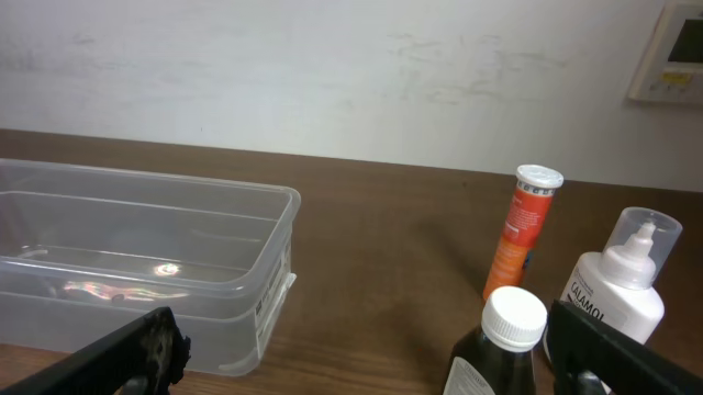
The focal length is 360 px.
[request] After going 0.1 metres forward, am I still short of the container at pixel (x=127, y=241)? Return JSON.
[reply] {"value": true}
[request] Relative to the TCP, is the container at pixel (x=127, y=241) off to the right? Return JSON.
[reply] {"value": false}
